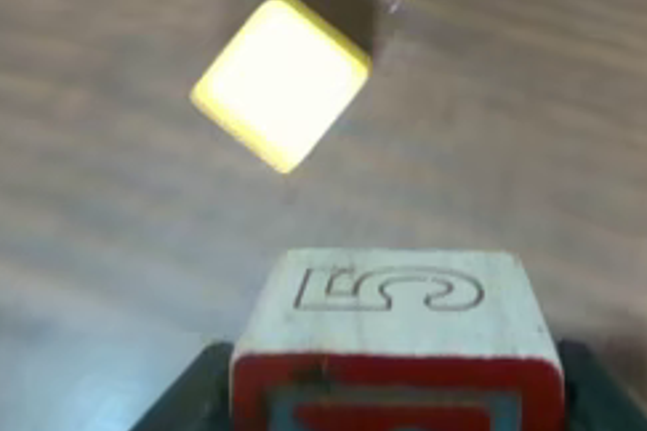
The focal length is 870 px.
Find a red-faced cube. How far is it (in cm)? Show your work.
Position in the image: (392, 363)
Edge pixels: (232, 408), (563, 408)
Span in the image = 563 - 232 = 331 px
True span ~ 2.9 cm
Depth = focal length * true span / span in the image = 870 * 2.9 / 331 = 7.6 cm
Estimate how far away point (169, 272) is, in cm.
23.1
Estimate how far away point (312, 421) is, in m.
0.07
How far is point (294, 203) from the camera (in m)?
0.23
